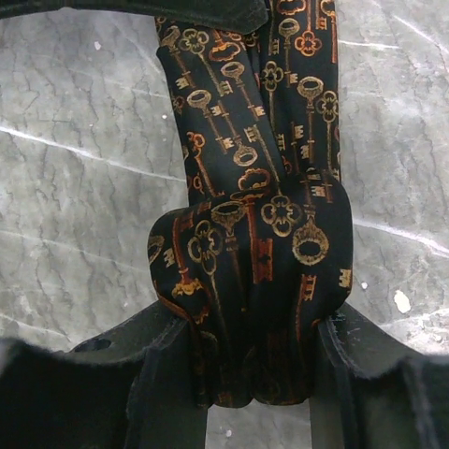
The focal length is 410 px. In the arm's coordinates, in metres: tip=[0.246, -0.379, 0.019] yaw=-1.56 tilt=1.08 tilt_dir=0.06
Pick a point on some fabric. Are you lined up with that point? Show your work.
Fabric: pixel (251, 250)
Spot straight below the gripper: (264, 274)
Error right in the picture ≈ 0.001 m
Error up in the picture ≈ 0.004 m
Picture right, in the arm's axes = (cos(yaw), sin(yaw)) = (cos(-1.56), sin(-1.56)) = (0.011, -1.000)
Picture up, in the arm's axes = (-sin(yaw), cos(yaw)) = (1.000, 0.011)
Move = error right × picture right + error up × picture up = 0.001 × (0.011, -1.000) + 0.004 × (1.000, 0.011) = (0.004, -0.001) m
New position = tip + move = (0.246, -0.379) + (0.004, -0.001) = (0.250, -0.380) m
Distance to move = √(0.004² + (-0.001)²) = 0.004 m
Lined up (within 0.02 m)? 0.004 < 0.02, so yes
